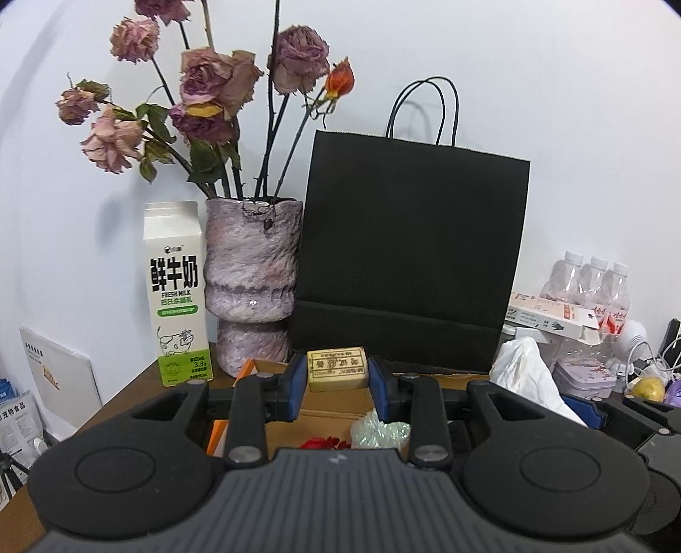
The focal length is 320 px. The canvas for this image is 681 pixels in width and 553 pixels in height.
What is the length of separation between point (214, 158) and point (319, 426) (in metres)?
0.33

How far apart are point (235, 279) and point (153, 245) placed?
10.4 cm

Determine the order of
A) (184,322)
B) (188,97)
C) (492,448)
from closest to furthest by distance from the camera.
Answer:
1. (492,448)
2. (188,97)
3. (184,322)

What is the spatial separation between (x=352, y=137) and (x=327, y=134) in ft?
0.09

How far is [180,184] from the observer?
1.505 feet

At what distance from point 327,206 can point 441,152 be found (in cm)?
14.0

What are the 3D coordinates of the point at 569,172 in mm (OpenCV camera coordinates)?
(365, -176, 383)

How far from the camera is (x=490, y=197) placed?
12.10 inches

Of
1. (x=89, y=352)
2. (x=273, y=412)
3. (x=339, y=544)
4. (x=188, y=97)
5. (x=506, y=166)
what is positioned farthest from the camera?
(x=89, y=352)

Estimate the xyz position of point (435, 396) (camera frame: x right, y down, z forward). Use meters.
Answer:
(0.029, 0.034, 0.088)

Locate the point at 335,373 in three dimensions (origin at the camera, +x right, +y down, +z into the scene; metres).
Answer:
(-0.002, 0.041, 0.142)

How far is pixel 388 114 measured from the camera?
40.0 cm

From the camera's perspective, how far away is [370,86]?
0.39 m

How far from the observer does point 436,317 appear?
0.35m

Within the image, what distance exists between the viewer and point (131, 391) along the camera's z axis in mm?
332

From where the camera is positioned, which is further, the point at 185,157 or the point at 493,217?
the point at 185,157

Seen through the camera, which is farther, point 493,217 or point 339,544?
point 493,217

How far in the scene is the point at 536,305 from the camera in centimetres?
36.3

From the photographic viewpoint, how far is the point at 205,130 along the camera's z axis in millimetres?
255

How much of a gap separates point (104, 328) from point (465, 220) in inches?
28.42

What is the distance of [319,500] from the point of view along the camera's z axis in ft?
0.15

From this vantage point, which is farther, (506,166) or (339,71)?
(506,166)

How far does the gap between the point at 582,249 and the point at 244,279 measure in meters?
0.52
